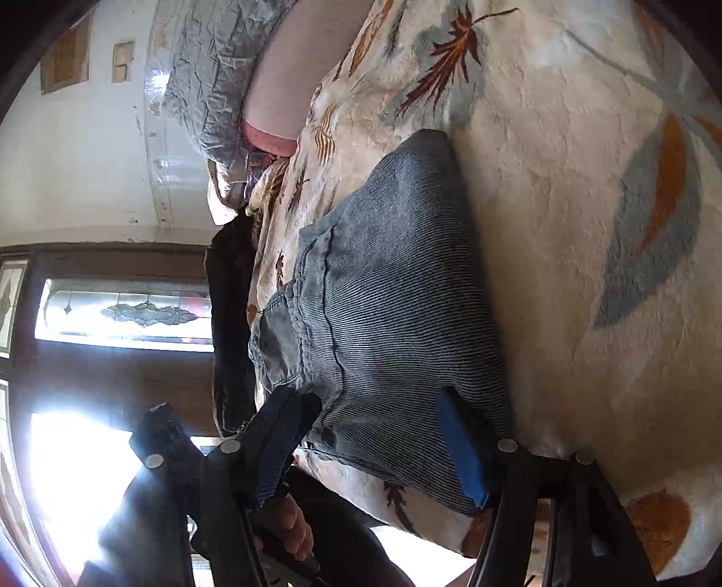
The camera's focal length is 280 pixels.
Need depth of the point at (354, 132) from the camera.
Roughly 21.9 centimeters.

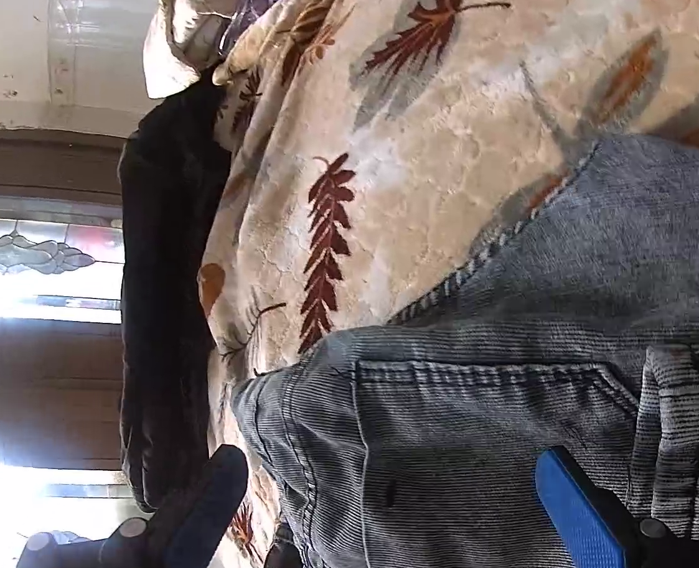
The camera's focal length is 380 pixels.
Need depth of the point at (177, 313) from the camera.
Roughly 49.6 centimeters.

